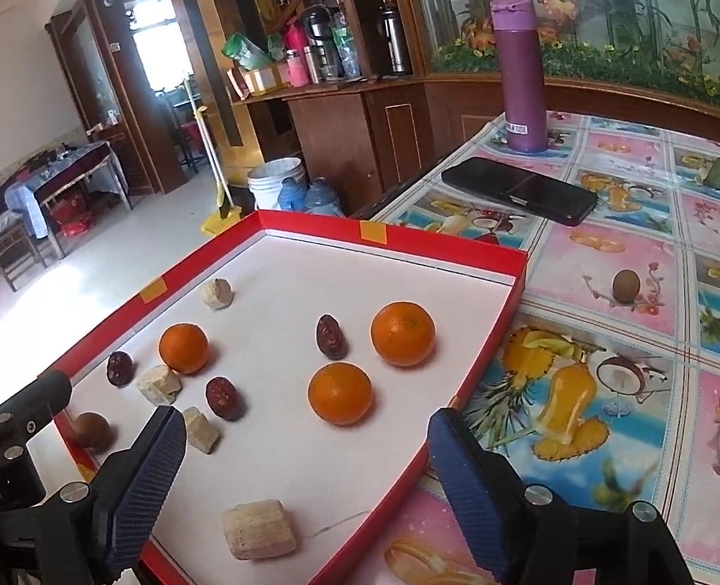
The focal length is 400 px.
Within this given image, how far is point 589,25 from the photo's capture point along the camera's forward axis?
952 millimetres

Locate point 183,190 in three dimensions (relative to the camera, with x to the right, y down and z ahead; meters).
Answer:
(-1.547, -0.931, 3.272)

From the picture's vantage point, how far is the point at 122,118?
9.956 feet

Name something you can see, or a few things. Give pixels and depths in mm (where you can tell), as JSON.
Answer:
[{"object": "nut", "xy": [624, 285], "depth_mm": 244}, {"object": "table", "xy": [699, 393]}, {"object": "date", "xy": [330, 335], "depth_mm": 230}, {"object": "phone", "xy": [519, 190], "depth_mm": 384}, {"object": "red-rimmed white tray", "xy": [462, 393], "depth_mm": 177}, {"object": "bottle", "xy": [521, 75], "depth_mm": 452}]

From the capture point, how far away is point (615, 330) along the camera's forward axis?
9.12 inches

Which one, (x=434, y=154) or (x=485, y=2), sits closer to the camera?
(x=485, y=2)

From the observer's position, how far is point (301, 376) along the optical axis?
228mm

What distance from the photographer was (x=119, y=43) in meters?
2.560

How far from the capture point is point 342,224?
12.78 inches

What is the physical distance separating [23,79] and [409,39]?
181.55 inches

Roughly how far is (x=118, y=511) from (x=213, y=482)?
5.07 inches

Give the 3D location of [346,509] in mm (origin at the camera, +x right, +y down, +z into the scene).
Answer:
(-3, 94, 158)

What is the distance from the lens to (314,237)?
35.0 cm

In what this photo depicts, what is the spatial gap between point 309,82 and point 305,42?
22.5cm

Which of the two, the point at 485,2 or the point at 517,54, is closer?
the point at 517,54

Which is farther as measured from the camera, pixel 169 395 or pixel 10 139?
pixel 10 139

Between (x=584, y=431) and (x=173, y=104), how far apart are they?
4.259 m

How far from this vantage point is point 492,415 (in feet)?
0.662
